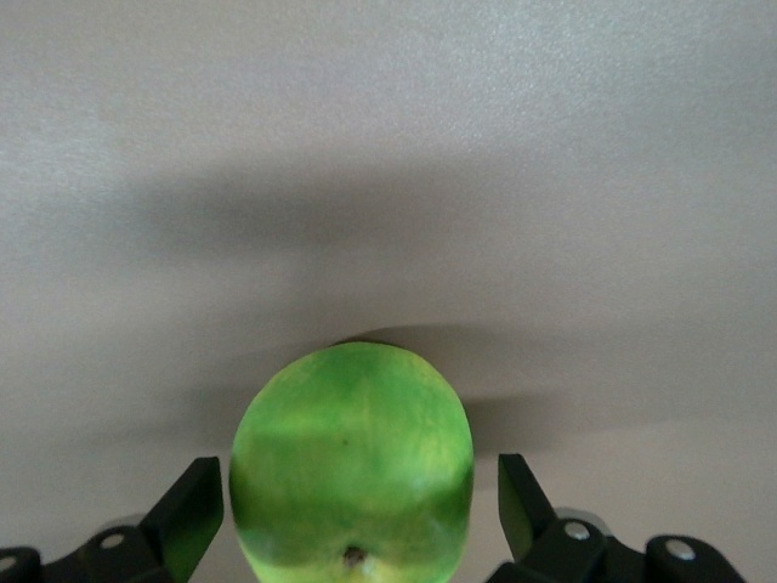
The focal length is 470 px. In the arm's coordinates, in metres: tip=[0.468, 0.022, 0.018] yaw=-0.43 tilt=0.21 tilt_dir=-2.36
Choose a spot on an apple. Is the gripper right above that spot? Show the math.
Apple: pixel (351, 463)
Where the gripper would land: (360, 464)
Error right in the picture ≈ 0.003 m
Error up in the picture ≈ 0.028 m
Picture right, in the arm's axes = (cos(yaw), sin(yaw)) = (cos(-0.43), sin(-0.43)) = (0.909, -0.417)
Picture up, in the arm's axes = (-sin(yaw), cos(yaw)) = (0.417, 0.909)
Move = error right × picture right + error up × picture up = 0.003 × (0.909, -0.417) + 0.028 × (0.417, 0.909) = (0.014, 0.024) m
New position = tip + move = (0.468, 0.022) + (0.014, 0.024) = (0.482, 0.046) m
Length of the move = √(0.014² + 0.024²) = 0.028 m
Lined up (within 0.02 m)? 0.028 ≥ 0.02, so no
